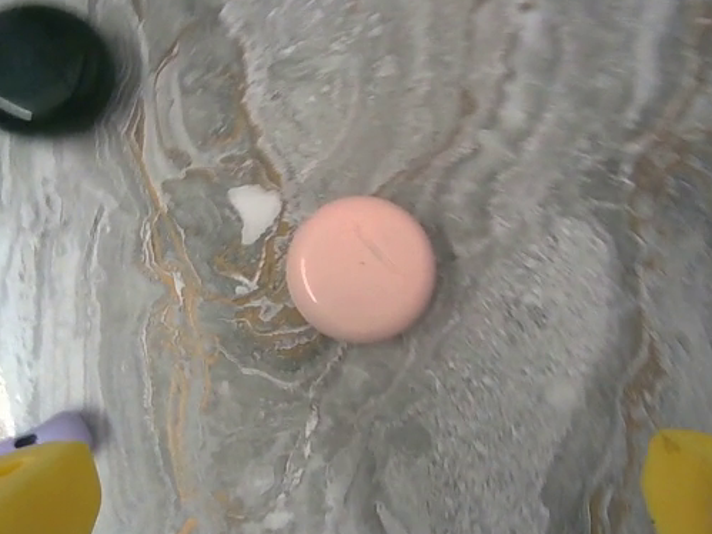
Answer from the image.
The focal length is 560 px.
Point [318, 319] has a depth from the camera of 18.0 centimetres.
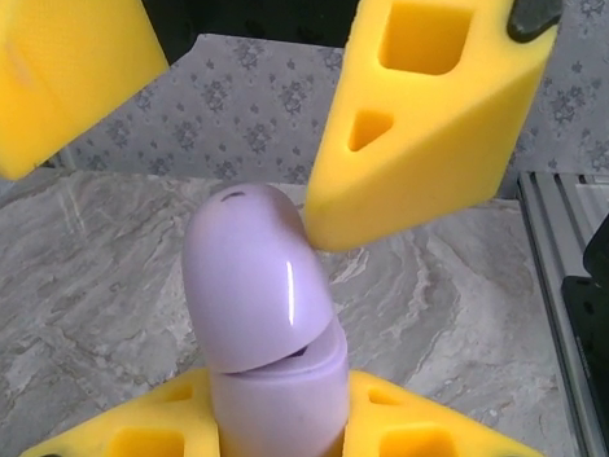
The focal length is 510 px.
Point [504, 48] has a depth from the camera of 6.6 centimetres.
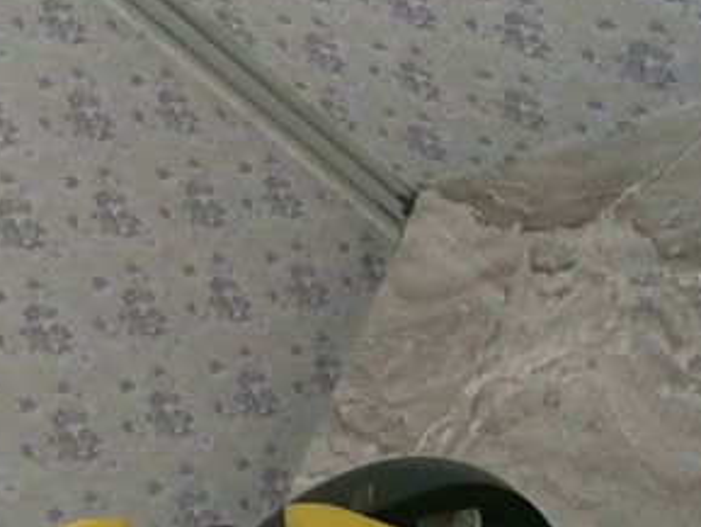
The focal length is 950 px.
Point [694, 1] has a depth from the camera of 63.9 centimetres.
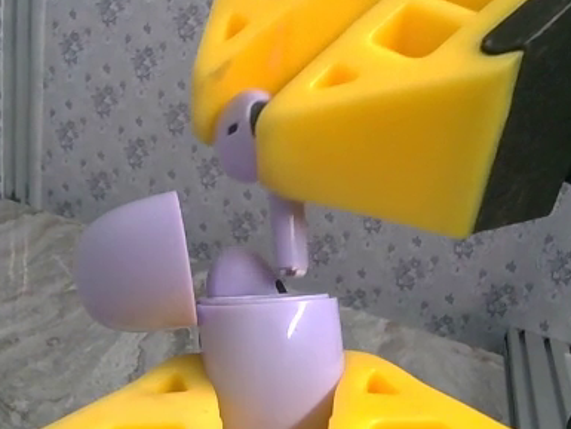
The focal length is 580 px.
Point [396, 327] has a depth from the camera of 70.5 centimetres.
